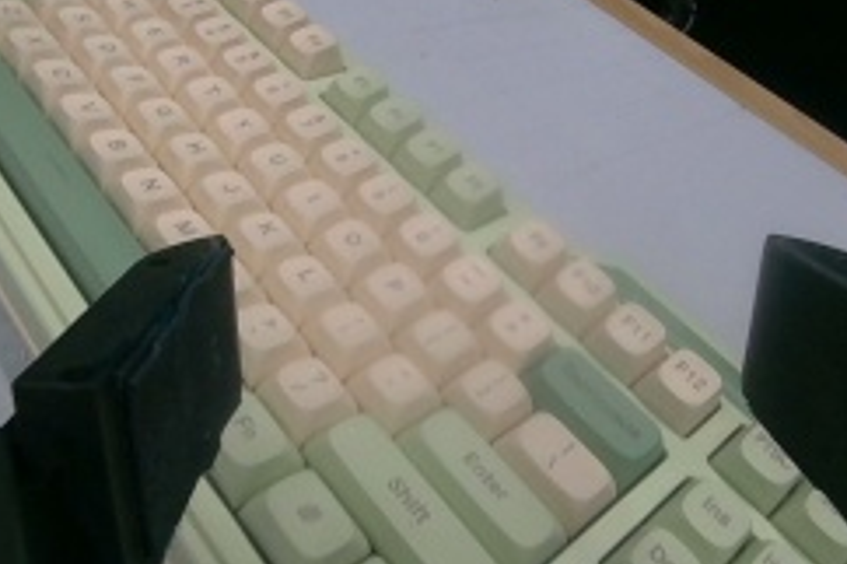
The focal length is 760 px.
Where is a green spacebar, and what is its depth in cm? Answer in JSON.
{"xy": [96, 246], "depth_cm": 18.6}
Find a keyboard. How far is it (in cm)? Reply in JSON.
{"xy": [502, 502], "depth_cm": 16.4}
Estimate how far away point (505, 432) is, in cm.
18.2
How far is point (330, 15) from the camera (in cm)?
37.2
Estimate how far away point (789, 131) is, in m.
0.465
